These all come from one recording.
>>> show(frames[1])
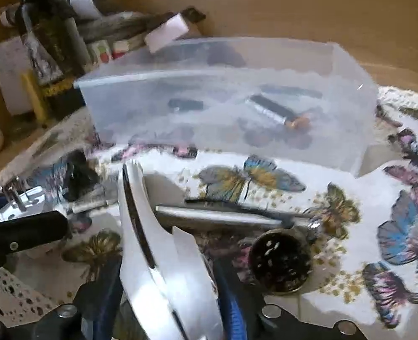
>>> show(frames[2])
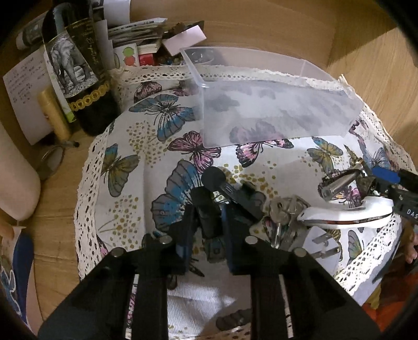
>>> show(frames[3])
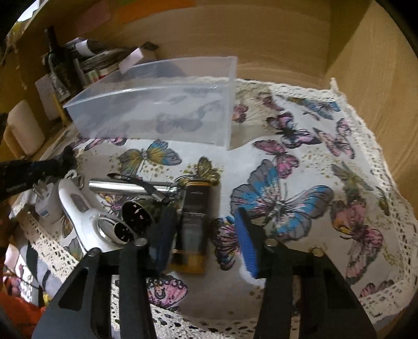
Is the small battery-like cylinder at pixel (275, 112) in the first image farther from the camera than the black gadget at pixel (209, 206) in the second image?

Yes

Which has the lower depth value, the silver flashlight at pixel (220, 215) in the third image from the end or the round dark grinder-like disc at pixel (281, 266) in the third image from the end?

The round dark grinder-like disc

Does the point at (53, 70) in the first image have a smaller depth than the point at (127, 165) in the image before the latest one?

No

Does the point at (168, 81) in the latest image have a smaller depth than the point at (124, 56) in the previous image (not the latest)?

No

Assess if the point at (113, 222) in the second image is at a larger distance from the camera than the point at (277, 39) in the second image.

No

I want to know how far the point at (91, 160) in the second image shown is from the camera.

About 15.4 centimetres

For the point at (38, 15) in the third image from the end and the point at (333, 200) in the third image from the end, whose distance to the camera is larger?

The point at (38, 15) in the third image from the end

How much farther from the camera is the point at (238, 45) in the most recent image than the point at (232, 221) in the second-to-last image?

18.3 centimetres

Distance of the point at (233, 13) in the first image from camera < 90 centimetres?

Yes

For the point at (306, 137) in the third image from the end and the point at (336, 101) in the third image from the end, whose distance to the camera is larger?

The point at (306, 137) in the third image from the end

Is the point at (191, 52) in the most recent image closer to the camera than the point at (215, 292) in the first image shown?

No

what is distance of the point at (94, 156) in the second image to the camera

About 15.7 centimetres

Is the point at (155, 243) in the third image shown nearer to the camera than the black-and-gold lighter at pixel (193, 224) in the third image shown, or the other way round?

The point at (155, 243) in the third image shown

